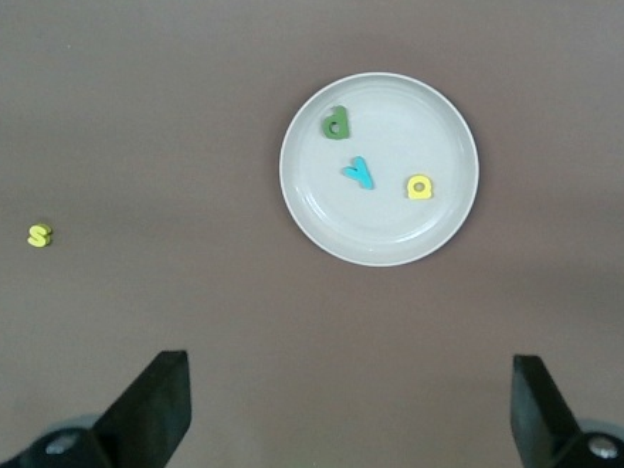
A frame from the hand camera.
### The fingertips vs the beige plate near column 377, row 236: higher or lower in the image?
lower

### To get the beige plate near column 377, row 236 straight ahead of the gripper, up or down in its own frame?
down

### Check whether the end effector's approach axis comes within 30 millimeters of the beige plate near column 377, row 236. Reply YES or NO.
NO

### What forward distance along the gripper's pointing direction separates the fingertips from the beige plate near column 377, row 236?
41.3 centimeters

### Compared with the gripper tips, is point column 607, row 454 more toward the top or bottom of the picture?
bottom

